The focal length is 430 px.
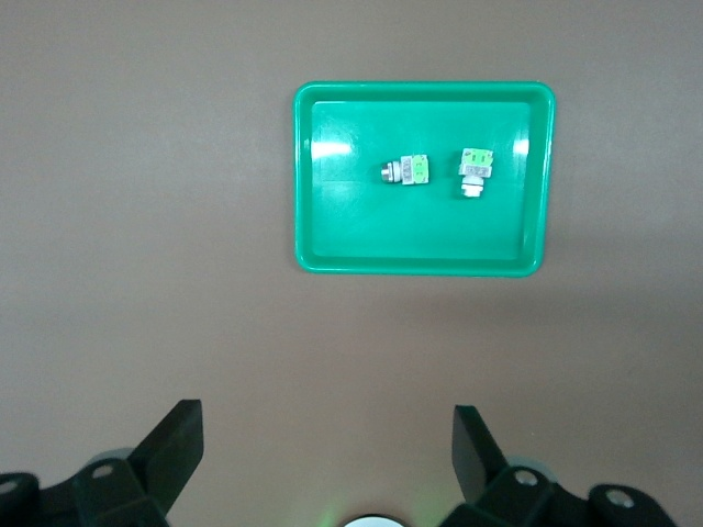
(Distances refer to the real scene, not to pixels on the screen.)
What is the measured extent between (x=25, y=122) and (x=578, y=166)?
2.538 feet

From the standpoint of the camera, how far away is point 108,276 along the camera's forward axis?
63.5cm

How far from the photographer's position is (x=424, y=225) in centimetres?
60.0

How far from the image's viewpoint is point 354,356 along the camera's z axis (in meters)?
0.641

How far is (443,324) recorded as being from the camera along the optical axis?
62.6 cm

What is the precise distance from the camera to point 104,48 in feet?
1.886

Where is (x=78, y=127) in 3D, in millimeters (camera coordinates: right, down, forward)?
(-391, -198, 596)

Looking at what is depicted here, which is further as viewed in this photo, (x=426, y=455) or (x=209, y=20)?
(x=426, y=455)

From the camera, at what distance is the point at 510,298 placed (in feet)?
2.014

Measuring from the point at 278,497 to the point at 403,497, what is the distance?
0.204 m

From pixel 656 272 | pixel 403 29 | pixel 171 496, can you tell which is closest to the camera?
pixel 171 496

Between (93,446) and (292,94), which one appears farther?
(93,446)

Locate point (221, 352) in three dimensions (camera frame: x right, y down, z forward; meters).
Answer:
(-0.204, 0.130, 0.650)

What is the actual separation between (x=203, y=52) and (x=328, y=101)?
0.181 meters

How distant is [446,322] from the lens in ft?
2.049

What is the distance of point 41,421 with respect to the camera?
2.248ft

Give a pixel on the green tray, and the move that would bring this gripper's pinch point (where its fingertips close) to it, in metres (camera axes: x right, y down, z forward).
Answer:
(417, 237), offset (0.099, -0.105, 0.440)

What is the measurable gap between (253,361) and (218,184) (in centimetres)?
26.8
